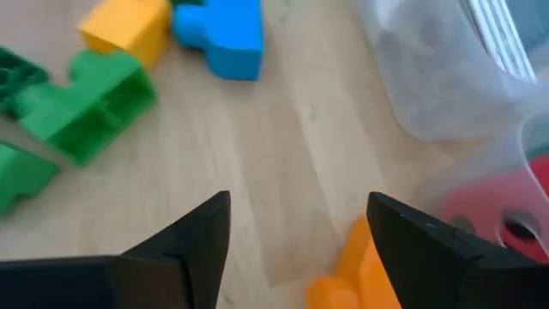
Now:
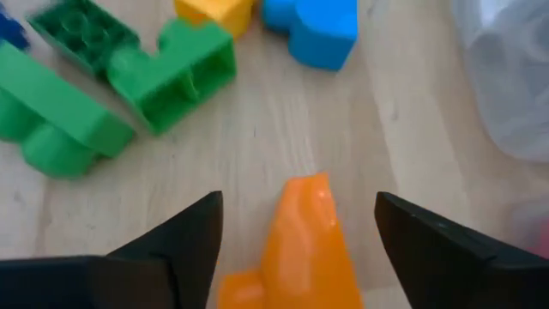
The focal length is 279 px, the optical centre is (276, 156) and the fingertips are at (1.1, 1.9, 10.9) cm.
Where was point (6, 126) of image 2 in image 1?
out of view
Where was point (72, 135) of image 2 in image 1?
out of view
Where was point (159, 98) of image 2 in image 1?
[77, 130]
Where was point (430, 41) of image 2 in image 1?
[340, 41]
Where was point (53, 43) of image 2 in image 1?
out of view
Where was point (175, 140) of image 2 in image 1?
[101, 168]
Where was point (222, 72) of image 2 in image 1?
[142, 95]
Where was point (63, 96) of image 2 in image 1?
out of view
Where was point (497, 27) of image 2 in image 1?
[392, 27]
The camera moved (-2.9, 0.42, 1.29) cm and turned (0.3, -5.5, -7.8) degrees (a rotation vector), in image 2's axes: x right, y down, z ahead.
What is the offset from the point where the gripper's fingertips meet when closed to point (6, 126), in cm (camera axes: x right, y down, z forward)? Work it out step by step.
Same point in image 1: out of view, so can't triangulate
Depth by eye ≈ 12.6 cm
Right of the camera ≈ -12.4 cm
Down from the camera ≈ -1.3 cm
From the fingertips = (right, down, depth) - fingertips = (-12.4, -1.3, 12.6) - (1.1, 1.9, 10.9) = (-13.5, -3.2, 1.7) cm
If I closed now, would that point be between the fingertips? no
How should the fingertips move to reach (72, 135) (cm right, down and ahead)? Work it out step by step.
Same point in image 1: out of view, so can't triangulate
Depth by eye ≈ 12.1 cm
Right of the camera ≈ -9.0 cm
Down from the camera ≈ -0.9 cm
From the fingertips = (right, down, depth) - fingertips = (-9.0, -0.9, 12.1) - (1.1, 1.9, 10.9) = (-10.1, -2.8, 1.2) cm
If I closed now, would that point be between the fingertips? no
